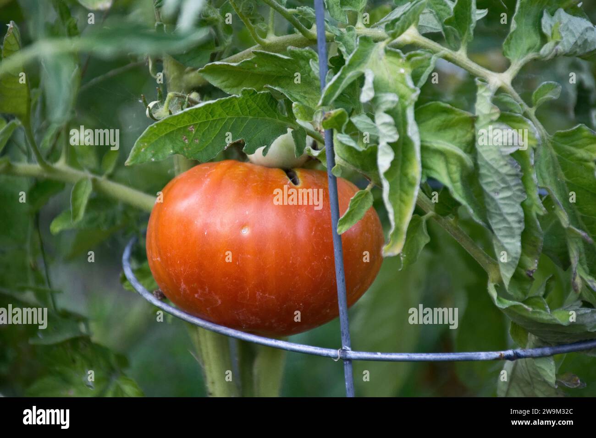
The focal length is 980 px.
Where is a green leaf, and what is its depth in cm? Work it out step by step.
Pixel: (389, 129)
Opposite edges: (369, 38), (401, 249)
Apparent size = √((401 − 369)² + (249 − 38)²) = 213 px
Physical size ≈ 8.0 cm
Distance from the camera = focal length × physical size / apparent size = 980 × 8.0 / 213 = 36.8 cm
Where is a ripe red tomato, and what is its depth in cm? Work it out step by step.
Pixel: (257, 249)
Opposite edges: (148, 231), (379, 268)
Apparent size = √((379 − 148)² + (268 − 231)²) = 234 px
Physical size ≈ 10.3 cm
Distance from the camera = focal length × physical size / apparent size = 980 × 10.3 / 234 = 43.1 cm
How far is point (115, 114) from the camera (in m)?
0.617
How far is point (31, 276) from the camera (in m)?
0.606
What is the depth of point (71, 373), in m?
0.557
